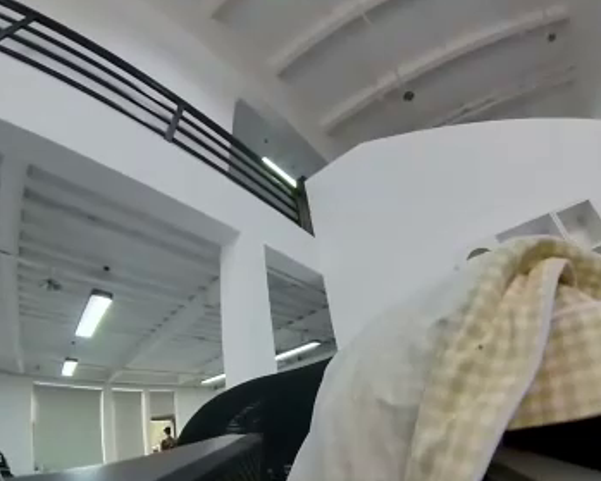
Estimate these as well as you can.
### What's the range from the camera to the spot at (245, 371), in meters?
Around 1.271 meters

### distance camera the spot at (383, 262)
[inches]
Around 82.0 inches

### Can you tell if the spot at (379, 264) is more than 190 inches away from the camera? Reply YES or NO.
NO

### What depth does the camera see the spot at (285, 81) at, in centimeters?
Around 456.7 centimeters

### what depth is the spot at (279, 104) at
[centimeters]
Around 402.6 centimeters

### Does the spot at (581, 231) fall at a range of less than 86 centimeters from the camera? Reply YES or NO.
NO

